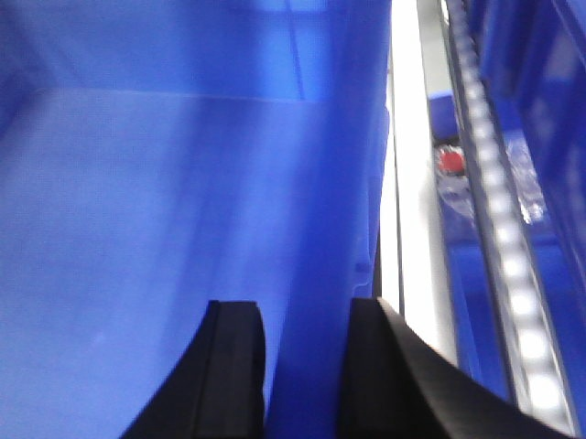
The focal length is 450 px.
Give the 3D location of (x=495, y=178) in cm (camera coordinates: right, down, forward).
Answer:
(20.9, -2.6, 46.6)

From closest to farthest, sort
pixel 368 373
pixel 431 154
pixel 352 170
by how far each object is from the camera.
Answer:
pixel 368 373, pixel 352 170, pixel 431 154

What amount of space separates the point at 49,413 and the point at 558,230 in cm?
39.0

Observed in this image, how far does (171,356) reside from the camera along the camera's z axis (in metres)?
0.272

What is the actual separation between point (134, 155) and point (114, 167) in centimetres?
1.8

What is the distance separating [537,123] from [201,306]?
0.344 metres

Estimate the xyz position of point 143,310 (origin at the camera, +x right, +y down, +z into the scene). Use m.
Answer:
(-0.094, 0.067, 0.283)

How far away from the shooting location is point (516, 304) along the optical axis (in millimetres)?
375

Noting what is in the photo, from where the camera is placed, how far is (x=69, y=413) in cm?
26.2

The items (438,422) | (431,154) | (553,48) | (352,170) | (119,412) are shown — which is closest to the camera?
(438,422)

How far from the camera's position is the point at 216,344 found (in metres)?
0.089

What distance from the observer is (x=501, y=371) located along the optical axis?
14.07 inches

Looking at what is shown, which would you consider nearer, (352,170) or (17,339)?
(352,170)

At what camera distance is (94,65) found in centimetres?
37.0

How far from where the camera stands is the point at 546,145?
15.54 inches

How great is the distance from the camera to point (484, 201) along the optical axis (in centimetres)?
44.8

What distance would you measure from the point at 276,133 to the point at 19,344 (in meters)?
0.225

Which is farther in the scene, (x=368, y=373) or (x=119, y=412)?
(x=119, y=412)

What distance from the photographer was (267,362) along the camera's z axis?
0.838 ft

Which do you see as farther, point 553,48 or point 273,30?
point 553,48

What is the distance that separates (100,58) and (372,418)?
0.370 meters

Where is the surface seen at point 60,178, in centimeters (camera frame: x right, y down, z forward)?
(-18.0, -1.9, 35.2)

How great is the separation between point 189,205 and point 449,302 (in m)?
0.220
